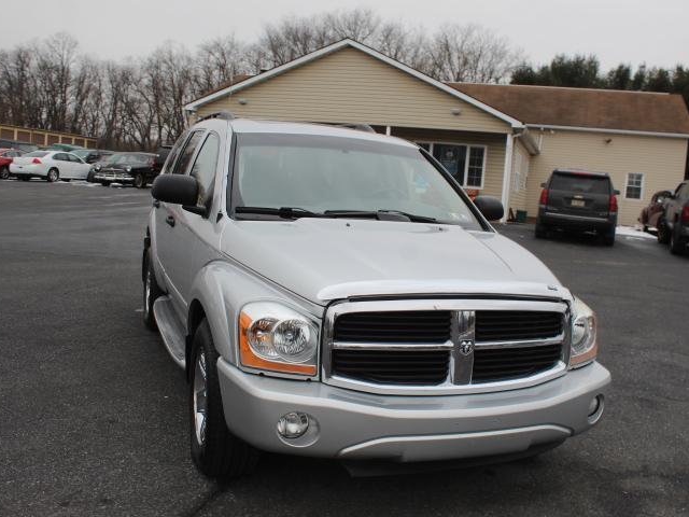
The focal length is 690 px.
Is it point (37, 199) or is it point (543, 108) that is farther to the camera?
point (543, 108)

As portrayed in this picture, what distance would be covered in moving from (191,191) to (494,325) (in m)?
1.96

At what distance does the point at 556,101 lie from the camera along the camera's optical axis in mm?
32969

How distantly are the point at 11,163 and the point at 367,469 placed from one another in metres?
32.5

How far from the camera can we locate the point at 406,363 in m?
2.82

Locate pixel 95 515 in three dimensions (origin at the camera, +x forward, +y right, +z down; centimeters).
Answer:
(291, -105, 108)

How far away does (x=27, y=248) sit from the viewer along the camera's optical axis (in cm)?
1052

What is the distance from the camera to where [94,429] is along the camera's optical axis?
12.6 feet

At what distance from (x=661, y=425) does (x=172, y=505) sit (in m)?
3.12

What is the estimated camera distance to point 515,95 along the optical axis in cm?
3372

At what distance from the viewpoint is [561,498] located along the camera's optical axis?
3296mm

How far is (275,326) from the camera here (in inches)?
110

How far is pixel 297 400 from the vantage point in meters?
2.67

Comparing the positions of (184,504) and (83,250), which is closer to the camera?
(184,504)

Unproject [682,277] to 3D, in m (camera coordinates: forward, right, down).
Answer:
(12.10, 5.98, 0.33)

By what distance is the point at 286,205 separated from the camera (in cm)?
394

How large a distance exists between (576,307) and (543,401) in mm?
701

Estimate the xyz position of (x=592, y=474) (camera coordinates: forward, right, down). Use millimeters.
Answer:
(3603, 1307, 1137)

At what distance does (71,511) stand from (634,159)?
102ft

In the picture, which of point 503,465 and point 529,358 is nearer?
point 529,358

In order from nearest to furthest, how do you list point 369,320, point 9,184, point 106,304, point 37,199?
point 369,320 < point 106,304 < point 37,199 < point 9,184

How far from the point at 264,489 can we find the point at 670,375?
3.89 m

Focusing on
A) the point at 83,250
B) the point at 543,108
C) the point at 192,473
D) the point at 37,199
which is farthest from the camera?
the point at 543,108
